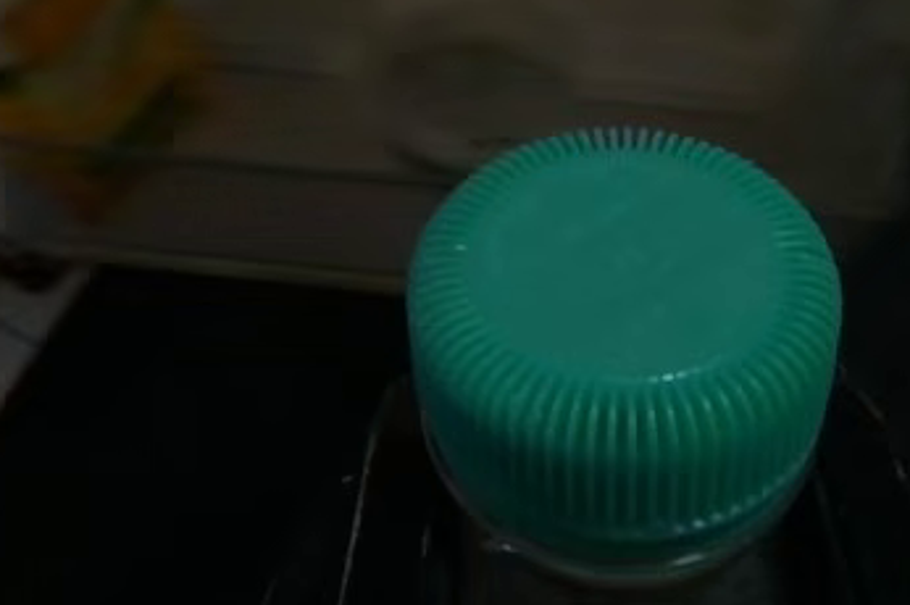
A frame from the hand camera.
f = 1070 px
Teleop here, how wide is the green ribbed cap at pixel (624, 303) so I can set the jaws in centimeters?
2.8
Where along the depth axis is the green ribbed cap at pixel (624, 303), counting from the camera in centimeters?
7.0
